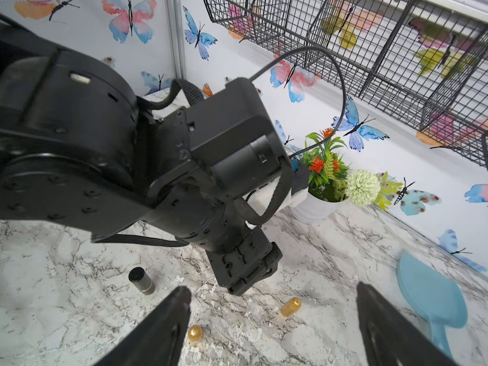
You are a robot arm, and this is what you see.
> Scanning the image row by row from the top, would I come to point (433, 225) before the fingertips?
yes
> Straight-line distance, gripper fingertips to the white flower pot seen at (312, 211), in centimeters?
34.4cm
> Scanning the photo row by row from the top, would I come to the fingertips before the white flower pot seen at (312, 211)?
no
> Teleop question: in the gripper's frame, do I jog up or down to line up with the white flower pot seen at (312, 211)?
down
